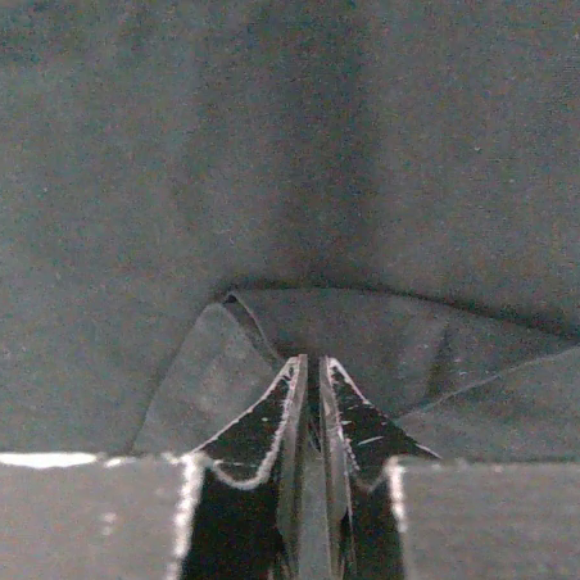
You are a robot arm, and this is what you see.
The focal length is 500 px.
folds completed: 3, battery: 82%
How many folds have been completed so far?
3 folds
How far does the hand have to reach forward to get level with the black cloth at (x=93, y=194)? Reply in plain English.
The black cloth at (x=93, y=194) is 6 centimetres ahead.
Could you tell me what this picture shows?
A close view from behind a dark gripper with worn edges, its fingertips over a dark grey fabric that has some folds in it.
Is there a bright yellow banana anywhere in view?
No, there is no banana in view.
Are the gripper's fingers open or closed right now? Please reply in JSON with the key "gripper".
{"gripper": "closed"}
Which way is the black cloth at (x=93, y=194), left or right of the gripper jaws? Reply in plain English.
Left for the black cloth at (x=93, y=194).
